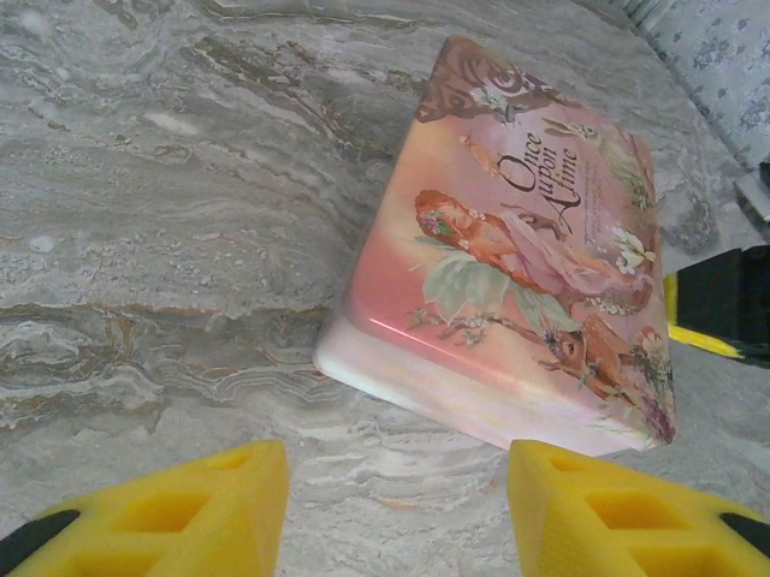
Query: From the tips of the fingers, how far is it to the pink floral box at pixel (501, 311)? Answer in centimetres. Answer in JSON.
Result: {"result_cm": 14.4}
